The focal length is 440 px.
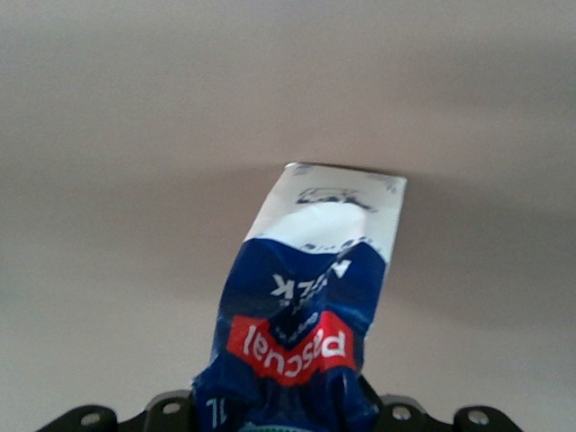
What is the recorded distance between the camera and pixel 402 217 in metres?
0.278

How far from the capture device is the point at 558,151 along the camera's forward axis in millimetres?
240

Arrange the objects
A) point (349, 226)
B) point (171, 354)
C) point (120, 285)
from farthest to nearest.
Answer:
point (171, 354), point (120, 285), point (349, 226)

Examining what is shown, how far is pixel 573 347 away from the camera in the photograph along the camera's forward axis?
0.300 metres

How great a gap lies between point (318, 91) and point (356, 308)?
5.84 inches

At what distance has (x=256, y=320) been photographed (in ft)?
0.479

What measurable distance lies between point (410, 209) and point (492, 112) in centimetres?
7.5

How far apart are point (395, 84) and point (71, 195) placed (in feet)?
0.776

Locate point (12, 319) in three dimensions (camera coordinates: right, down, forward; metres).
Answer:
(-0.241, 0.091, 0.398)

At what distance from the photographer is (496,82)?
0.754ft

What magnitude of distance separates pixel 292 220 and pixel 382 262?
0.048m

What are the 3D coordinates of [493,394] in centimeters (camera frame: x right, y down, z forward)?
(16.3, 14.2, 33.5)

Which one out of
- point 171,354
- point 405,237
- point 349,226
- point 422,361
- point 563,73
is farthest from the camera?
point 171,354

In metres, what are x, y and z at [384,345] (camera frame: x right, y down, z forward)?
(0.075, 0.100, 0.332)

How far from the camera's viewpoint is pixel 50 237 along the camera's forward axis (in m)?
0.344

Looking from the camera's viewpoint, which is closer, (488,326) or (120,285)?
(488,326)

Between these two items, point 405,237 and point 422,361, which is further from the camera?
point 422,361

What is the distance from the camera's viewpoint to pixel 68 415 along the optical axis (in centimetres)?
11.6

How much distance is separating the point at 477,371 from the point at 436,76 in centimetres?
22.7

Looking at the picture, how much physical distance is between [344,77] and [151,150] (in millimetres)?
134

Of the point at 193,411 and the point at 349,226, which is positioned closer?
the point at 193,411

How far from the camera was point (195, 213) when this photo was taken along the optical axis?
1.011 feet

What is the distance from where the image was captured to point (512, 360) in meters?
0.315
